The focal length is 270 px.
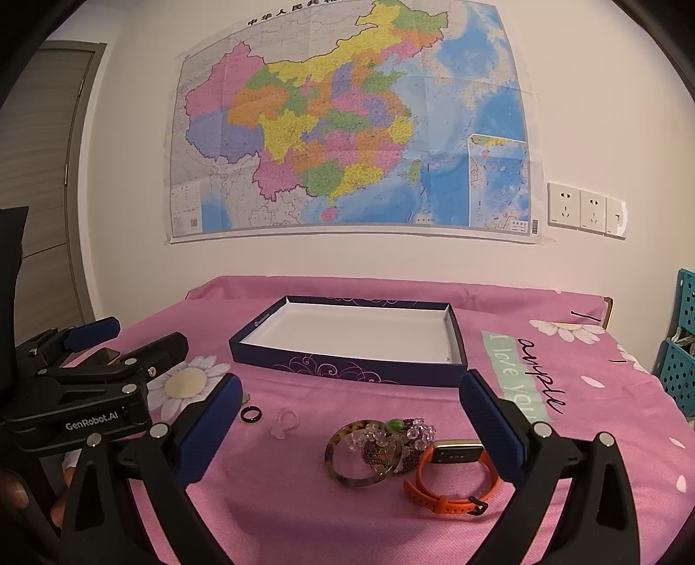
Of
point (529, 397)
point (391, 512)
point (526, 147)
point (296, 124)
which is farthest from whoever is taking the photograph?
point (296, 124)

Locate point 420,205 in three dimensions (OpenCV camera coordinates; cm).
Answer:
(13.6, -18.3, 47.5)

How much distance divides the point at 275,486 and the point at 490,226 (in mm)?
527

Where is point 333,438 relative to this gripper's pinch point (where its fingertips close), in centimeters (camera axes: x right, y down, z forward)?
(-1.4, 8.1, 7.6)

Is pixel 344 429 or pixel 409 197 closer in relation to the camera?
pixel 344 429

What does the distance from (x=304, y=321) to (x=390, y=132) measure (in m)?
0.394

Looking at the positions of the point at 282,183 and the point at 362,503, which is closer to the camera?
the point at 362,503

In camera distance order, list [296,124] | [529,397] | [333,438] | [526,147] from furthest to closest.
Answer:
[296,124] → [526,147] → [529,397] → [333,438]

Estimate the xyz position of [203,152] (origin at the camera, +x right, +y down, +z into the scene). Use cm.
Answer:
(-37.7, -38.5, 53.9)

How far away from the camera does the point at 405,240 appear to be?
0.505 metres

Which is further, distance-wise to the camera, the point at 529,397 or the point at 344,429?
the point at 529,397

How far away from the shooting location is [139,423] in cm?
7.5

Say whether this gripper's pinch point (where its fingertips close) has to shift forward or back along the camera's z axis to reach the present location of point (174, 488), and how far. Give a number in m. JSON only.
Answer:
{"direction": "back", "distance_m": 0.088}

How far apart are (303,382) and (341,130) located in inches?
18.30

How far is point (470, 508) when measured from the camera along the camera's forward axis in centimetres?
12.5

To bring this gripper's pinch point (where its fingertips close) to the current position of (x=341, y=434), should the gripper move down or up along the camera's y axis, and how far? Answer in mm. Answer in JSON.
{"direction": "down", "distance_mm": 78}

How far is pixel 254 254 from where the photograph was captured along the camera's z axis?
1.950 feet

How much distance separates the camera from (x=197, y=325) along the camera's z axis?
0.443m

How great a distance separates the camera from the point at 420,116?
41.2 centimetres

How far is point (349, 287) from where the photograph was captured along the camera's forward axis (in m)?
0.539

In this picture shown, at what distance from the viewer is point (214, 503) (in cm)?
13.8

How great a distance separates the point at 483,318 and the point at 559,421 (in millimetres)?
245

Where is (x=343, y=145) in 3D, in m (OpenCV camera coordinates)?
(-0.011, -0.308, 0.467)

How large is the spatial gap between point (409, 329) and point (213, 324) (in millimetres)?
351

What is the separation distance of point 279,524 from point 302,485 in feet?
0.130

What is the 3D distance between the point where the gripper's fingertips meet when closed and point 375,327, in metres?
0.295

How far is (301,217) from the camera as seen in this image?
540 mm
